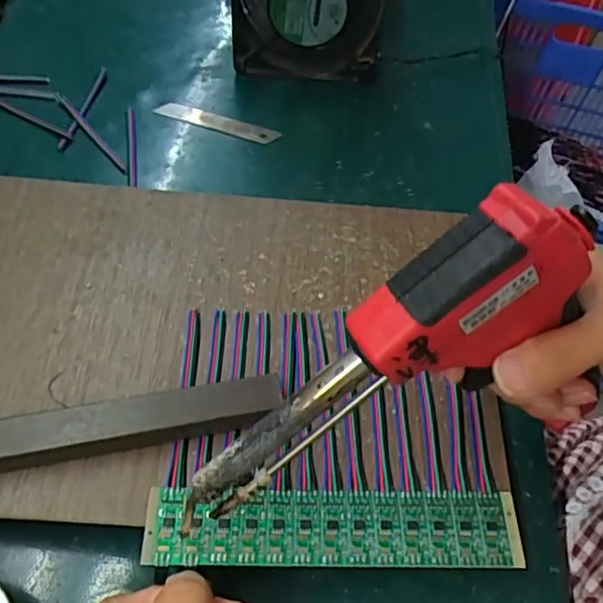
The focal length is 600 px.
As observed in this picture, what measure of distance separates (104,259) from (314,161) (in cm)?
18.6

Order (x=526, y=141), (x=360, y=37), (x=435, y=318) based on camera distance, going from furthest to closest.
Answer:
(x=526, y=141) > (x=360, y=37) > (x=435, y=318)

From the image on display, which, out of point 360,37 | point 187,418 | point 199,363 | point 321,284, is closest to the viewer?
point 187,418

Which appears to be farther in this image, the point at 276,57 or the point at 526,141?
the point at 526,141

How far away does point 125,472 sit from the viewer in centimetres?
27.5

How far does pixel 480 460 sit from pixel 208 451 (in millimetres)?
131

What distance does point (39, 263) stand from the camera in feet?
1.102

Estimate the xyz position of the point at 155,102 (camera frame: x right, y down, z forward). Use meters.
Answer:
(-0.117, -0.159, 0.477)

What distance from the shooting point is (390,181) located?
1.475 ft

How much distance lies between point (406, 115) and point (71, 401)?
35.2 centimetres

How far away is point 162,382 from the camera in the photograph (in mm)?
301

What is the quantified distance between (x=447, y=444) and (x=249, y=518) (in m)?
0.101

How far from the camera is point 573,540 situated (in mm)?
346

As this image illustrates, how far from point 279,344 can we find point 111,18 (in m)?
0.401

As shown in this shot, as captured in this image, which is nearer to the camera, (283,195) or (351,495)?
(351,495)

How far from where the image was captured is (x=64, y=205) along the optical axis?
0.362 meters

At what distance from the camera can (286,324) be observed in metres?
0.323

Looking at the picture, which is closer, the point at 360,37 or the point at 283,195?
the point at 283,195

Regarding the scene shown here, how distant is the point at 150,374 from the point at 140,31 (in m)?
0.366

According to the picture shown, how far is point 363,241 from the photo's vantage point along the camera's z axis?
0.363 m

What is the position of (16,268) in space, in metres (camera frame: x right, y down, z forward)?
(-0.159, -0.018, 0.333)

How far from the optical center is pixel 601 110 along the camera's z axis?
4.445 feet

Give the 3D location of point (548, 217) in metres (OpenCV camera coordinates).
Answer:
(0.083, -0.028, 0.200)
